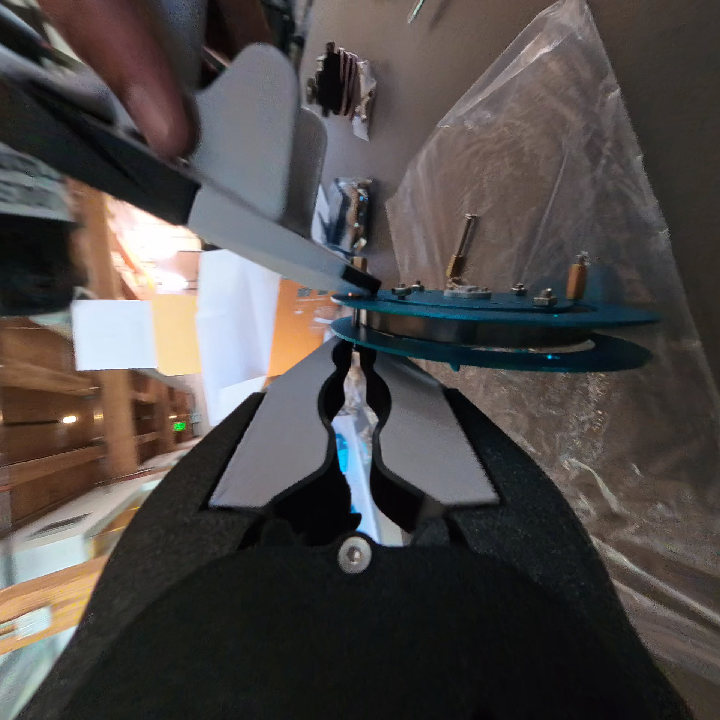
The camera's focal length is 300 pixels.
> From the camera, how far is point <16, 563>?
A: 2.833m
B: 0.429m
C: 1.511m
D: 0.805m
A
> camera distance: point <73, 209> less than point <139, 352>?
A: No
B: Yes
B
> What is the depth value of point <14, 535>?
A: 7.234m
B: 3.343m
B
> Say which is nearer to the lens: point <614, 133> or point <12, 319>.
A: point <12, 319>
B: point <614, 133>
B
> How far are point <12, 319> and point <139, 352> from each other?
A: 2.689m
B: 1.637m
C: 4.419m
C
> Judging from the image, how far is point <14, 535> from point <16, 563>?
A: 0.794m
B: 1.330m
A
